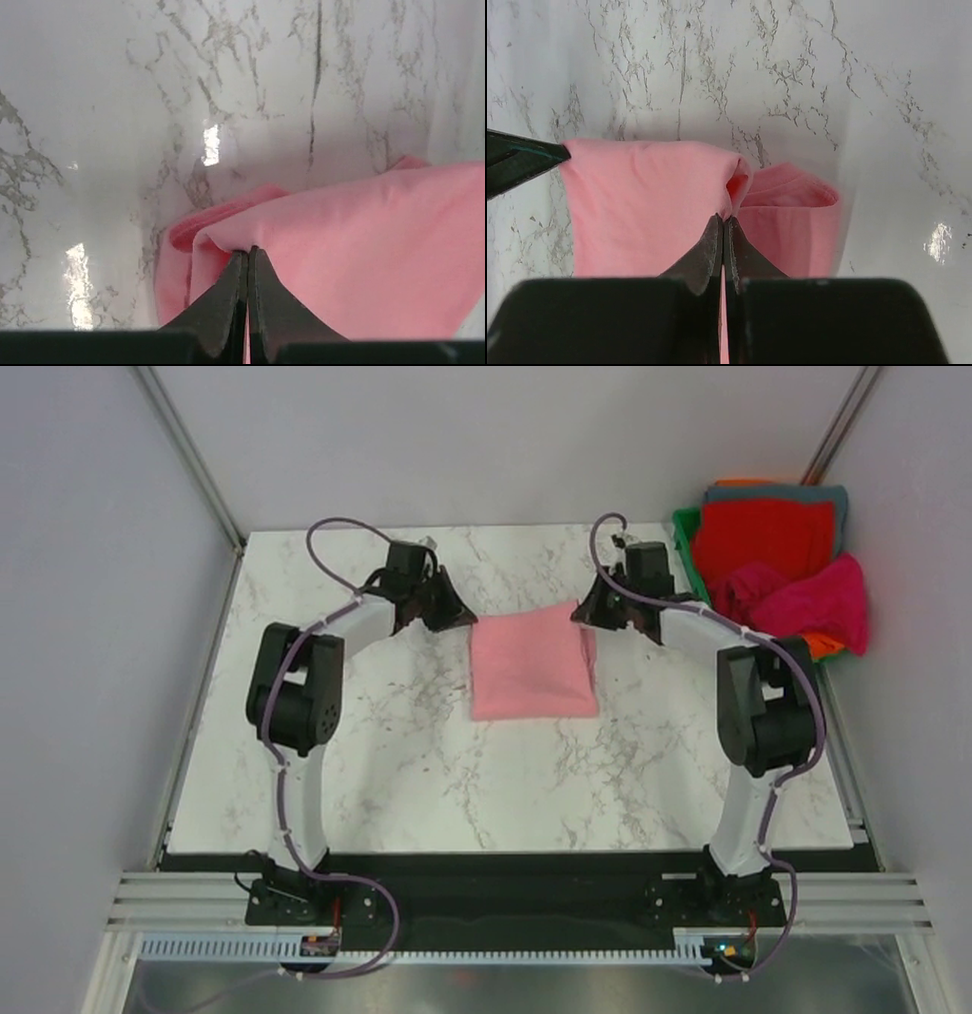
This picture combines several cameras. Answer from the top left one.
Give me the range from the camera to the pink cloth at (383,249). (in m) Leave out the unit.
0.216
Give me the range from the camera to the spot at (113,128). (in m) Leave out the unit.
0.158
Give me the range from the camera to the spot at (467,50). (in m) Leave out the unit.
0.319
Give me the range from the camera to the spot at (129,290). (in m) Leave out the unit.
0.175
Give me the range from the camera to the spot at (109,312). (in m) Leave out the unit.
0.171
